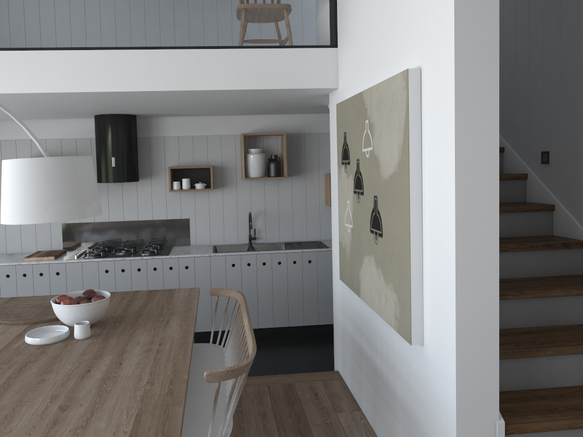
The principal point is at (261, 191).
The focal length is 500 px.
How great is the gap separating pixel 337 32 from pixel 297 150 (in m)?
2.06

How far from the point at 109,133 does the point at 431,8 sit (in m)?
3.62

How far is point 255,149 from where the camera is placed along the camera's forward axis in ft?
17.2

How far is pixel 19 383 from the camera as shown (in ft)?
6.81

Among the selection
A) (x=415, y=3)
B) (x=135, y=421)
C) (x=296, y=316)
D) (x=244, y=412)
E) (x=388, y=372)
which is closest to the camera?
(x=135, y=421)

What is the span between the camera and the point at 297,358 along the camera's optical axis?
4.54 metres

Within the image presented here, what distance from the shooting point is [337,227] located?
3776mm

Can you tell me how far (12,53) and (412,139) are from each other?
2736mm

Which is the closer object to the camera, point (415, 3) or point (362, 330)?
point (415, 3)

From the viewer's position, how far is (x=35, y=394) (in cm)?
197

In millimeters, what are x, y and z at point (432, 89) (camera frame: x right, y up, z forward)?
(698, 422, 2070)

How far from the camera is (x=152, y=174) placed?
17.7 feet

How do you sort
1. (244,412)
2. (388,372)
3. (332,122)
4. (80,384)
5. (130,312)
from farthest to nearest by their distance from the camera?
(332,122)
(244,412)
(130,312)
(388,372)
(80,384)

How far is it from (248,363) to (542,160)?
7.79 feet

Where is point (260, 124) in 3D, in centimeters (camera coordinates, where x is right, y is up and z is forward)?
(-2, 73, 549)

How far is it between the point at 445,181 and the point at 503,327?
1061 mm

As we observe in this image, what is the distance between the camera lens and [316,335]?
5.09 m

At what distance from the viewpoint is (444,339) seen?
203cm

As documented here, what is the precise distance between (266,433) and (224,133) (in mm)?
3234

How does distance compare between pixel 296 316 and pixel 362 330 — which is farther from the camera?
pixel 296 316

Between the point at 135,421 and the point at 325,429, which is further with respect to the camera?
the point at 325,429

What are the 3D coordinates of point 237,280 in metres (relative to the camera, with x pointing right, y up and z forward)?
(-0.24, -0.88, 4.98)

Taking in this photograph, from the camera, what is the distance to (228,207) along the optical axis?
18.0 feet
